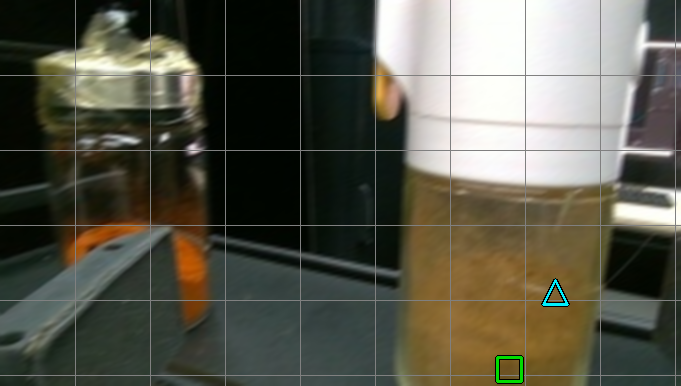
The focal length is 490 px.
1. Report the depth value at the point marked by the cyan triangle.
12.0cm.
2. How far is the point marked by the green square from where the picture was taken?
12.4cm.
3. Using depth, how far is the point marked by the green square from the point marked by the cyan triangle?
2.4cm.
